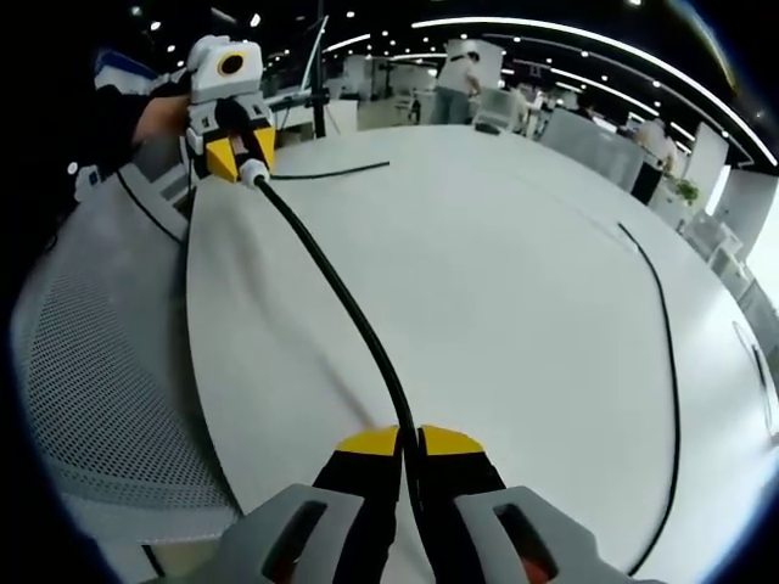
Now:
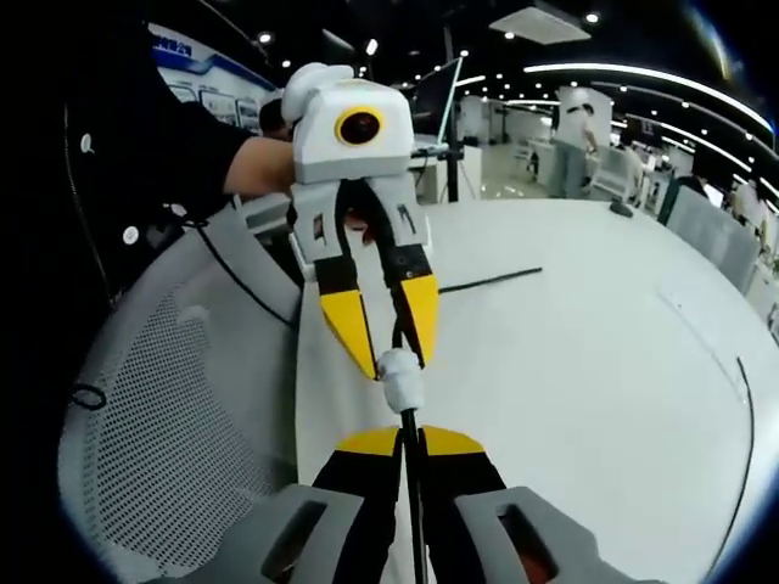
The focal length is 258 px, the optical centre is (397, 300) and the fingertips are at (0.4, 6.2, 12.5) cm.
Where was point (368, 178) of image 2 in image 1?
[234, 96]
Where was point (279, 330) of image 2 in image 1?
[172, 247]
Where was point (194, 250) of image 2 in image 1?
[108, 189]
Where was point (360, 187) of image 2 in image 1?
[230, 102]
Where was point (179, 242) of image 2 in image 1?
[98, 185]
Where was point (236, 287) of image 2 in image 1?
[139, 211]
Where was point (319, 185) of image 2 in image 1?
[205, 103]
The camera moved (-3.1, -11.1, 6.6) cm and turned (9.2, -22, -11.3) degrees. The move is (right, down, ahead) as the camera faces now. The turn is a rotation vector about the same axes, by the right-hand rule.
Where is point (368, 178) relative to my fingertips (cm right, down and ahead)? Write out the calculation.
Same point in image 1: (234, 96)
Lens distortion: too large to triangulate
Depth ≈ 16.5 cm
Right of the camera ≈ -2.1 cm
Down from the camera ≈ -8.6 cm
From the fingertips = (right, down, depth) - fingertips = (-2.1, -8.6, 16.5) - (0.4, 6.2, 12.5) = (-2.5, -14.8, 4.0) cm
Would the fingertips close on that exact spot? no
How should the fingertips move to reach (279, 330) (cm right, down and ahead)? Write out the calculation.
Same point in image 1: (172, 247)
Lens distortion: too large to triangulate
Depth ≈ 28.1 cm
Right of the camera ≈ -14.0 cm
Down from the camera ≈ 3.5 cm
From the fingertips = (right, down, depth) - fingertips = (-14.0, 3.5, 28.1) - (0.4, 6.2, 12.5) = (-14.4, -2.7, 15.6) cm
Would the fingertips close on that exact spot? no
